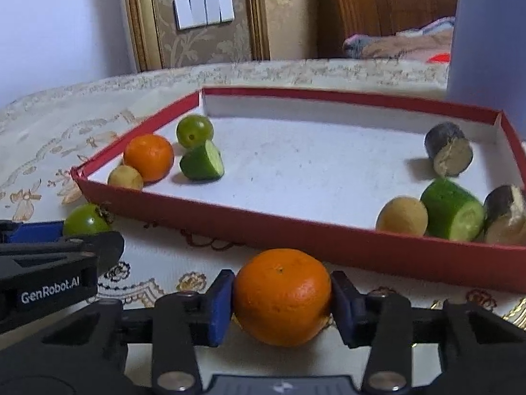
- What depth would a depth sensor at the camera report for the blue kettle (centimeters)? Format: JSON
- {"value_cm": 27.0}
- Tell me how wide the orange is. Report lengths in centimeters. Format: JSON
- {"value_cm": 3.4}
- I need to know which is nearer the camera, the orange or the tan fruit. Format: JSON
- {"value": "orange"}
